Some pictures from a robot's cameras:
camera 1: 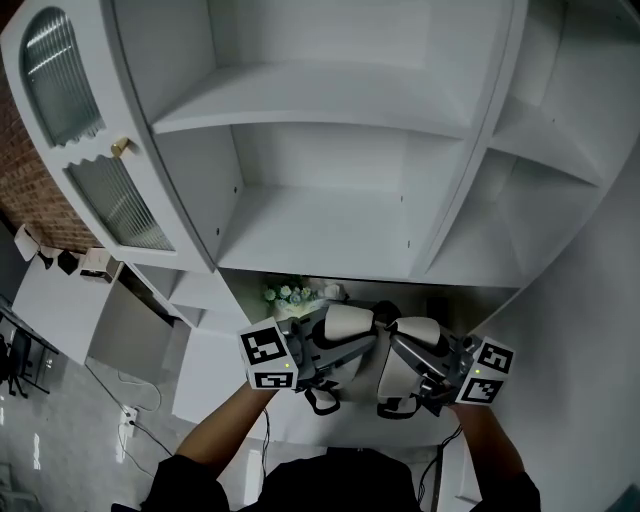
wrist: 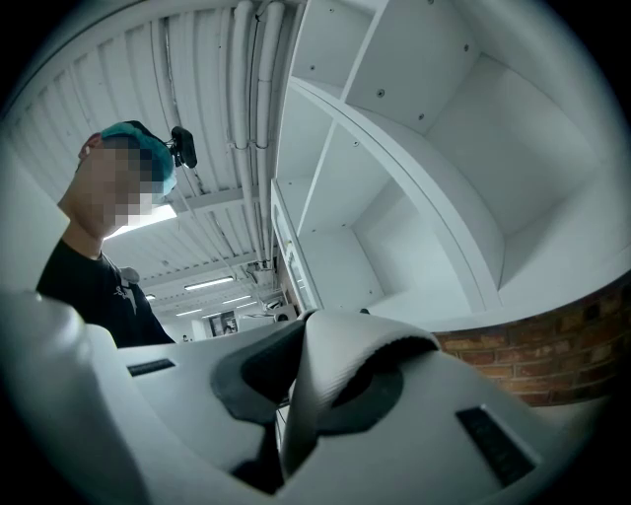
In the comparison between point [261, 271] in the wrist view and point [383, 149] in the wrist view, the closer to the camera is point [383, 149] in the wrist view.
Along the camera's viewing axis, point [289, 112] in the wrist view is 0.384m out.
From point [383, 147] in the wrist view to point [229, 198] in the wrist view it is 1.893m.
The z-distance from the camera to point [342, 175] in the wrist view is 0.314m.
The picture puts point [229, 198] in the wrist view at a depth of 1.606m.
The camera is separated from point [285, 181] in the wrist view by 0.641m.
